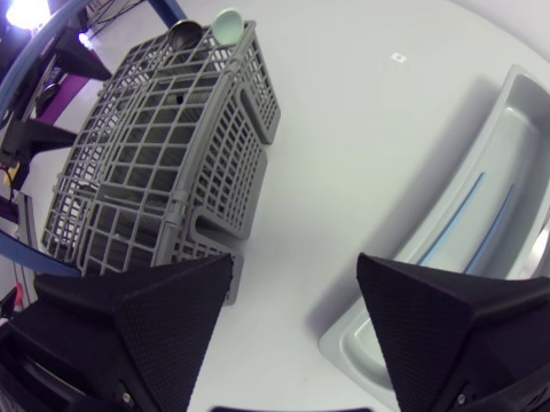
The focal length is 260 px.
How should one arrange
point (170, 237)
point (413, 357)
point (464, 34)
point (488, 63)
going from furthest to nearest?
1. point (464, 34)
2. point (488, 63)
3. point (170, 237)
4. point (413, 357)

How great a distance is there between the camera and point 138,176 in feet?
0.475

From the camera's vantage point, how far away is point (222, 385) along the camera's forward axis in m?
0.199

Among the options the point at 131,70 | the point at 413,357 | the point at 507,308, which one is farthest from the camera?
the point at 131,70

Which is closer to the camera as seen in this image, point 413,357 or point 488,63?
point 413,357

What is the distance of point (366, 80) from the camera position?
26.7cm

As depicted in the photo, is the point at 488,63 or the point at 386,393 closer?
the point at 386,393

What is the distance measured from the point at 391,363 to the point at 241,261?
0.554 ft

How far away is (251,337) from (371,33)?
40.2 centimetres

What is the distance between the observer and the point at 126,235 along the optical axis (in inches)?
5.35

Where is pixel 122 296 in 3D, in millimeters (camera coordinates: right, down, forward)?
(-34, 20, 48)

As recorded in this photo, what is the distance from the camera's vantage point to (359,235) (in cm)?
21.5

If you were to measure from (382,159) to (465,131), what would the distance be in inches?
4.29

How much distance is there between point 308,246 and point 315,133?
116 millimetres

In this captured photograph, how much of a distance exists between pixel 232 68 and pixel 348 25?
0.889 ft

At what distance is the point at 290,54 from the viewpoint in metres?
0.310

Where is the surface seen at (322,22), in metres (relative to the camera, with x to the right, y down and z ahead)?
(0.067, -0.282, 0.323)

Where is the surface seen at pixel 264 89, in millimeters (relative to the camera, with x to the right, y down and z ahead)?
(-11, -103, 215)

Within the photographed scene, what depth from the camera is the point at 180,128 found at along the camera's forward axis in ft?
0.475

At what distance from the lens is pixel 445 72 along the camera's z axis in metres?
0.245

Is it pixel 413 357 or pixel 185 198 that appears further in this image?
pixel 185 198

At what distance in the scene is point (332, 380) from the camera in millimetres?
180

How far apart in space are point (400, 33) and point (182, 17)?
0.972 ft
